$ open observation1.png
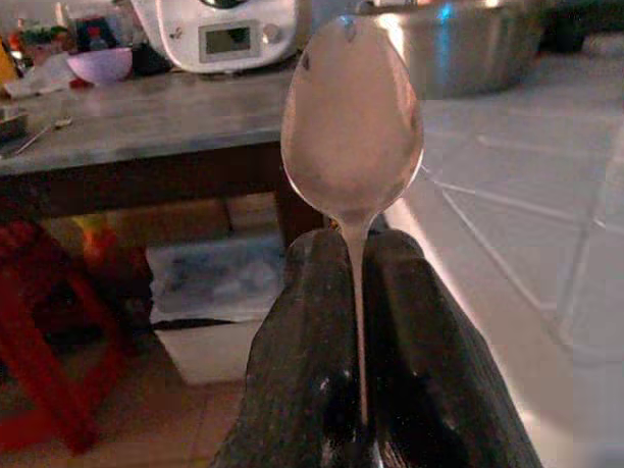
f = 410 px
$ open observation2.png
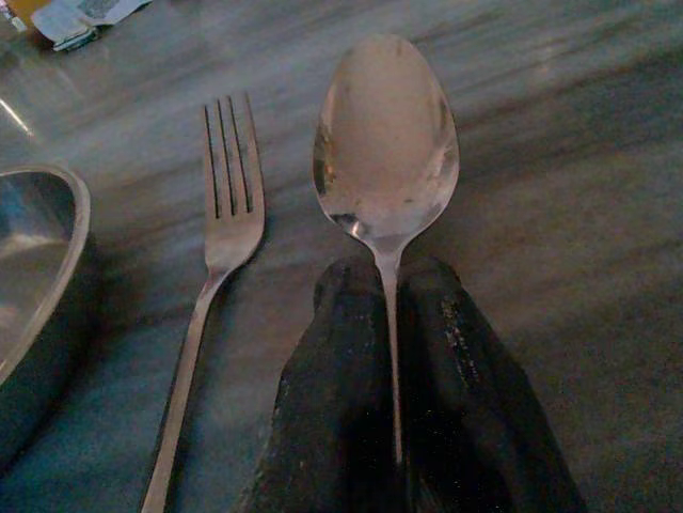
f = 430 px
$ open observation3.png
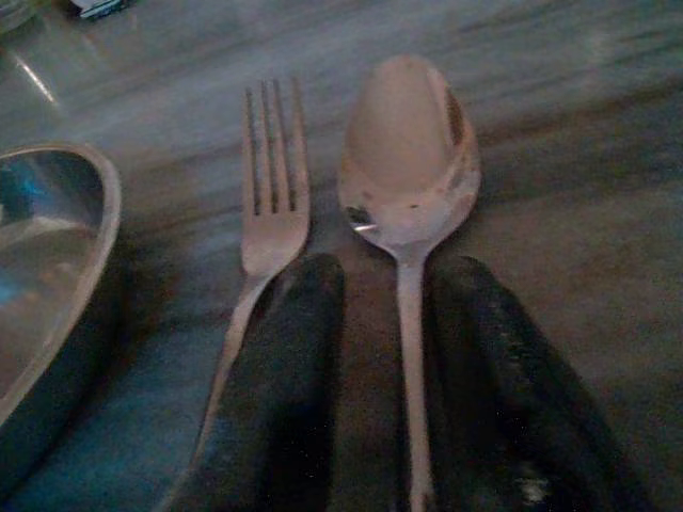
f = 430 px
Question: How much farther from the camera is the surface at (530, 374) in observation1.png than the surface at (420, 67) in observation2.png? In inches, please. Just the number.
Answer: 1.5

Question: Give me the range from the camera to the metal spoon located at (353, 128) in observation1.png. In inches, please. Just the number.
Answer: 4.4

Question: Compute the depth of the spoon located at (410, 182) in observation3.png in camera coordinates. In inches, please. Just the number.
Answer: 4.8

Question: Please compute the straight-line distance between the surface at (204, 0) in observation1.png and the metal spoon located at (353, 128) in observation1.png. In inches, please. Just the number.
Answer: 34.6

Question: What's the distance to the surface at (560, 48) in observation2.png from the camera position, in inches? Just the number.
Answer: 6.3

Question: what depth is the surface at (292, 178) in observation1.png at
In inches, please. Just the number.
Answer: 4.7

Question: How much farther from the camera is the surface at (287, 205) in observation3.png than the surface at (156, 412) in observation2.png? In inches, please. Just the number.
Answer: 1.1

